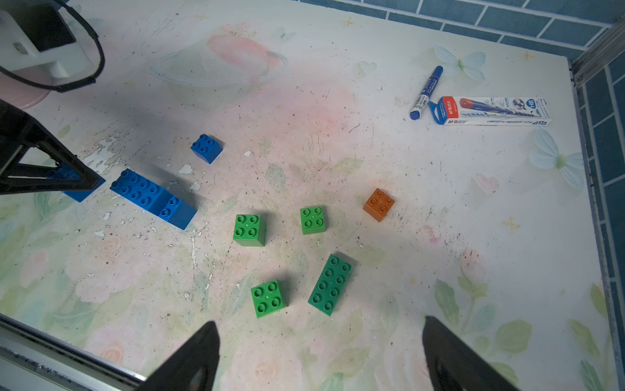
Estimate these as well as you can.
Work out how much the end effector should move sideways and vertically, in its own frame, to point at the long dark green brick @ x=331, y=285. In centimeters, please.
right by 1.8, down by 12.2

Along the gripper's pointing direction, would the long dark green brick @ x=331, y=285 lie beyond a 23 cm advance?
No

